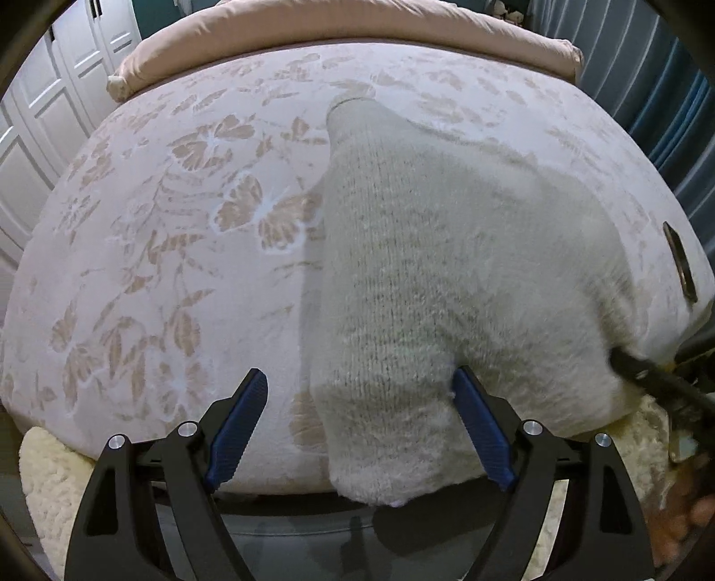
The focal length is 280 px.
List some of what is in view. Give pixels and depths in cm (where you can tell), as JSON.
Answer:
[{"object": "white fuzzy knitted sweater", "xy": [447, 267]}, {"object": "pink bolster", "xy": [339, 27]}, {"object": "bed cover", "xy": [178, 223], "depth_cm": 22.2}]

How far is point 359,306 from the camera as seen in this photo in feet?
0.377

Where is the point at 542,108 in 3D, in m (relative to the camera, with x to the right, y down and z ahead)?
(0.379, -0.395, 0.373)

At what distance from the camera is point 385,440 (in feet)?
0.347

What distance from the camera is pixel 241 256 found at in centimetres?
20.5

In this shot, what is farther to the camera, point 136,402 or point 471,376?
point 136,402

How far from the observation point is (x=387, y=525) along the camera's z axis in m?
0.153

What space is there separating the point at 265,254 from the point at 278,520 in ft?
0.699

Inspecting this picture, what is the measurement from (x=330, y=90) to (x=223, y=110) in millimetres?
171

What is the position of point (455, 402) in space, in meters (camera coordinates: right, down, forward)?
(0.041, 0.044, 0.108)

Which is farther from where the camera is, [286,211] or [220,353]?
[286,211]

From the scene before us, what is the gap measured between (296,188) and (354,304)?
6.64 inches

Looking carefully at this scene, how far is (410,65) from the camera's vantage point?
0.402 metres

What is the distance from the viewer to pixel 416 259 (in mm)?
117

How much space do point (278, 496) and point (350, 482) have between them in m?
0.103

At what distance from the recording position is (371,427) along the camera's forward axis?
0.106 m

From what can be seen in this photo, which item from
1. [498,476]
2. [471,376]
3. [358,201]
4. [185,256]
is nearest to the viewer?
[498,476]

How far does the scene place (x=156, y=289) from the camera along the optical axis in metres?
0.190
